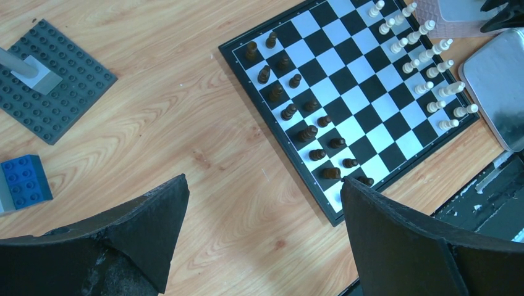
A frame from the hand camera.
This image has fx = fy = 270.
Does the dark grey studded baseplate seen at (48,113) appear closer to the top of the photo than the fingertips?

yes

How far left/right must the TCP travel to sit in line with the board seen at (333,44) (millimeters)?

right 106

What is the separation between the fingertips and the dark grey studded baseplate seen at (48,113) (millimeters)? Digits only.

369

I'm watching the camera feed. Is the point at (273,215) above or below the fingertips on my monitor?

below

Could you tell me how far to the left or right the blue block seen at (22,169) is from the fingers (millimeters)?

left 312

